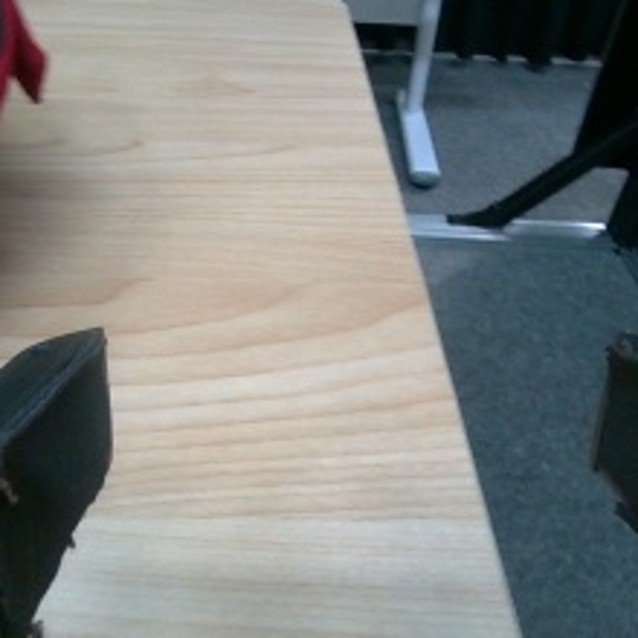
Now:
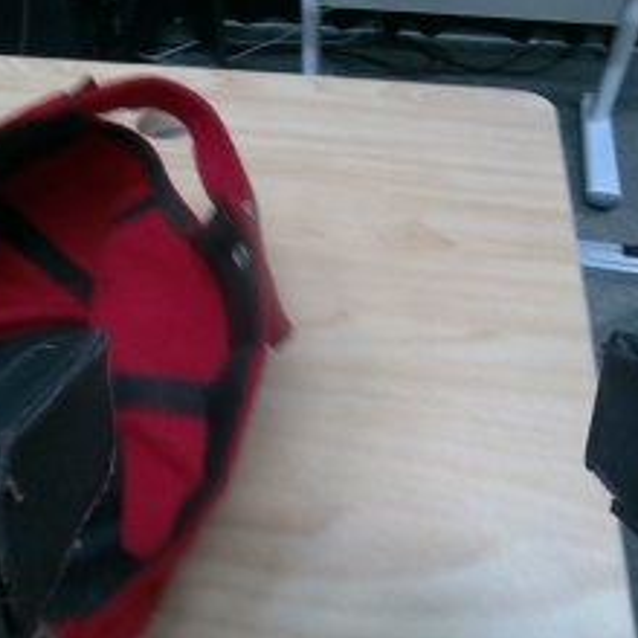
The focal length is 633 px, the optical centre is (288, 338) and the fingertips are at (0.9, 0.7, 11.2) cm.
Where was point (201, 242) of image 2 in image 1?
out of view
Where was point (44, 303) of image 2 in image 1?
out of view
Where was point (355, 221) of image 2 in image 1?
[149, 80]
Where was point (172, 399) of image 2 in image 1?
out of view
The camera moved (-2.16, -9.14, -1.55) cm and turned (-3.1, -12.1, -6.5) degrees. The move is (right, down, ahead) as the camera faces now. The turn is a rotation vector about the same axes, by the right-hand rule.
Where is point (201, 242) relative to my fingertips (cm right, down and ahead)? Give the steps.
In image 1: out of view, so can't triangulate
Estimated depth ≈ 23.1 cm
Right of the camera = (x − centre x) × depth ÷ focal length = (201 − 288) × 23.1 ÷ 633 = -3.2 cm
Down from the camera = (y − centre y) × depth ÷ focal length = (242 − 338) × 23.1 ÷ 633 = -3.5 cm
From the fingertips = (right, down, depth) − fingertips = (-3.2, -3.5, 23.1) − (0.9, 0.7, 11.2) = (-4.1, -4.2, 11.9) cm
Between the fingers? no
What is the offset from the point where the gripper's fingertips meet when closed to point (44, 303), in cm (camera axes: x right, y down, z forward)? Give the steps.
In image 1: out of view, so can't triangulate
Estimated depth ≈ 28.0 cm
Right of the camera = (x − centre x) × depth ÷ focal length = (44 − 288) × 28.0 ÷ 633 = -10.8 cm
Down from the camera = (y − centre y) × depth ÷ focal length = (303 − 338) × 28.0 ÷ 633 = -1.5 cm
From the fingertips = (right, down, depth) − fingertips = (-10.8, -1.5, 28.0) − (0.9, 0.7, 11.2) = (-11.7, -2.2, 16.8) cm
Between the fingers? no
